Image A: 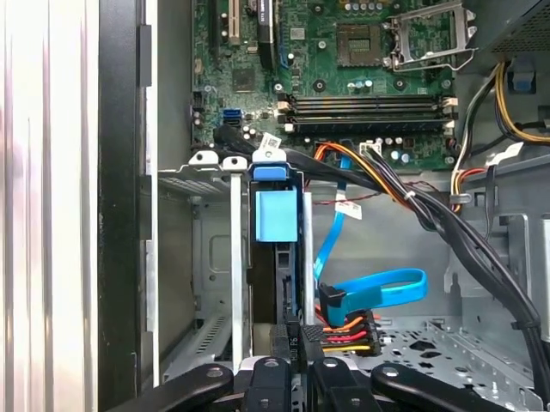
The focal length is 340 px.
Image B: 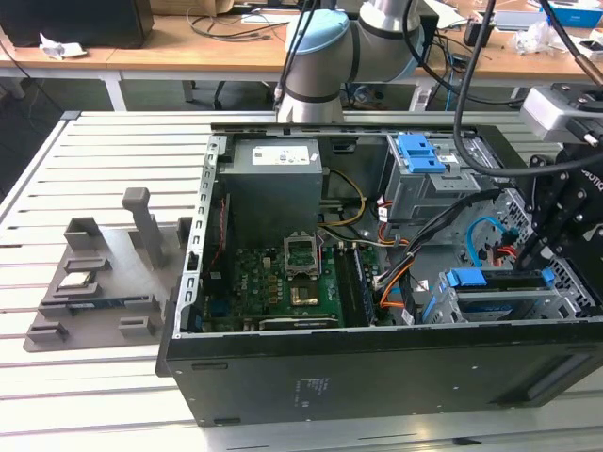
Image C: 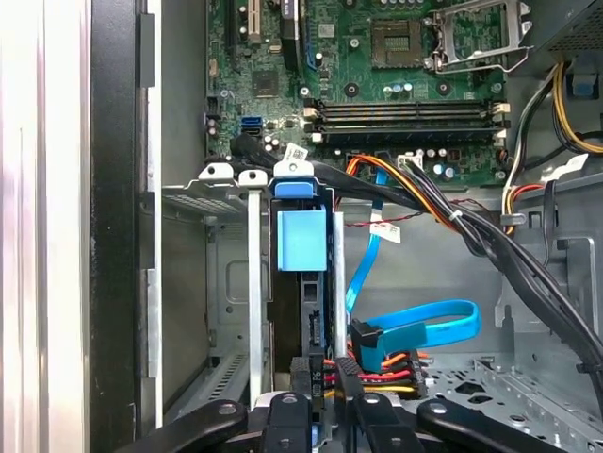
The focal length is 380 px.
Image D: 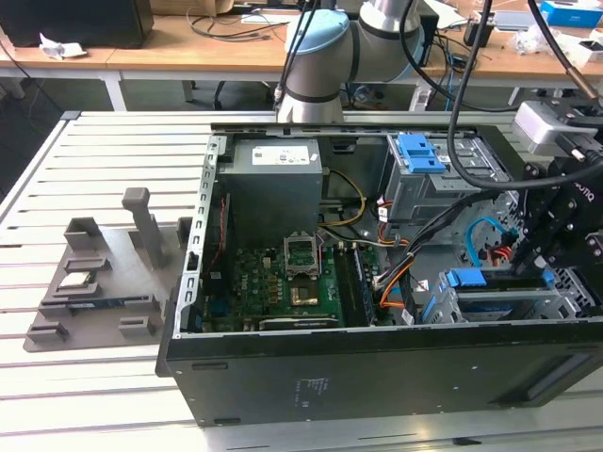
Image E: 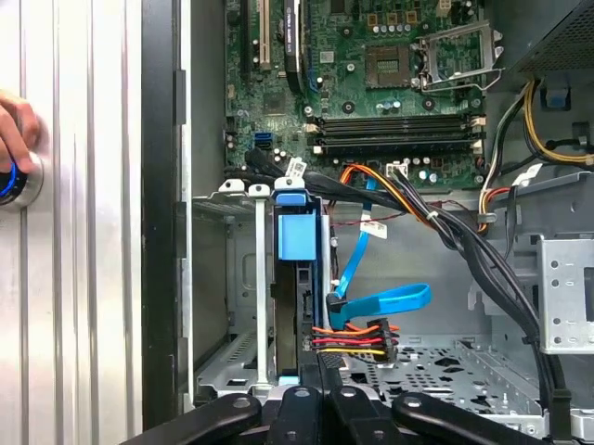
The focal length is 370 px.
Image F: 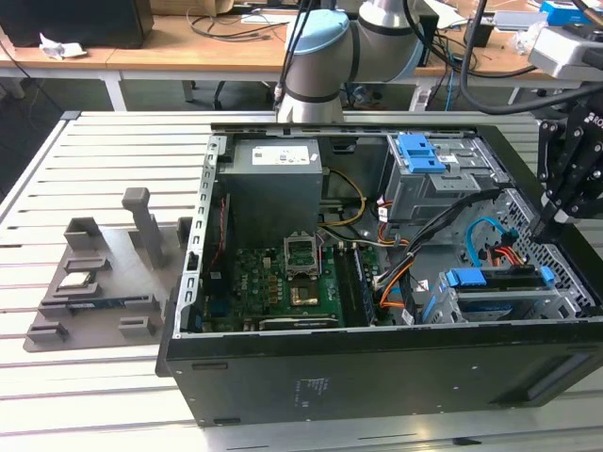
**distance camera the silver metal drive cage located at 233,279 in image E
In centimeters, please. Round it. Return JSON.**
{"result_cm": 37}

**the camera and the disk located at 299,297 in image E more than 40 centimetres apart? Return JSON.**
{"result": false}

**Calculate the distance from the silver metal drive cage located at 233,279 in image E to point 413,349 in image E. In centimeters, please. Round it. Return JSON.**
{"result_cm": 19}

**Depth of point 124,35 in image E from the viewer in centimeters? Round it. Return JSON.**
{"result_cm": 40}

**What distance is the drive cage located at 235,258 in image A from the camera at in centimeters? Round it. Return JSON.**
{"result_cm": 18}

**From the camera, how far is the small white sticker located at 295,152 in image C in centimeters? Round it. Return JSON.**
{"result_cm": 23}

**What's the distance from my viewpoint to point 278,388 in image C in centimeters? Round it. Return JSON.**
{"result_cm": 16}

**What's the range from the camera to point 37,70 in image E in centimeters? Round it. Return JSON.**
{"result_cm": 41}

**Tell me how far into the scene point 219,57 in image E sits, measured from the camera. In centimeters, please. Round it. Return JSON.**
{"result_cm": 35}

